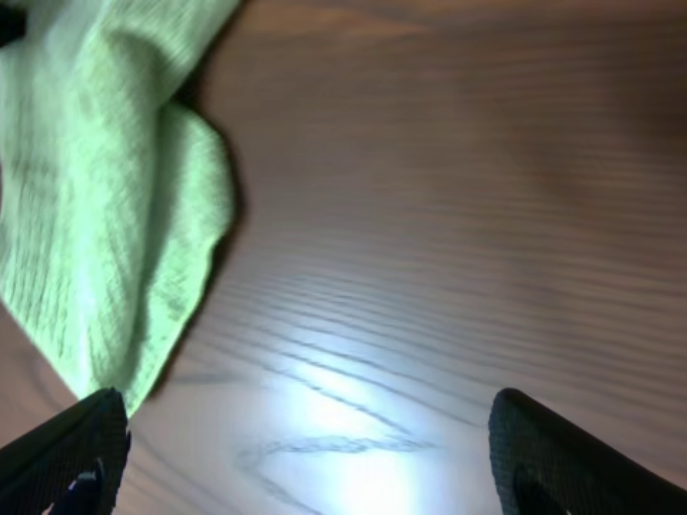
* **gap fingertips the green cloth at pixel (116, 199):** 193 millimeters
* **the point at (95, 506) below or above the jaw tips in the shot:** below
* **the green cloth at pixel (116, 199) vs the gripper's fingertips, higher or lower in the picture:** higher
